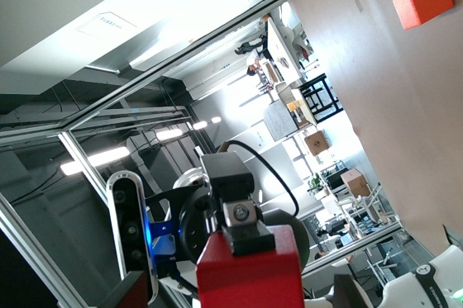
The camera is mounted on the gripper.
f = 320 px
The sideways correction needed to align the end effector with the block @ column 251, row 296 is 4 millimetres to the right.
The block @ column 251, row 296 has a depth from the camera of 153 millimetres.
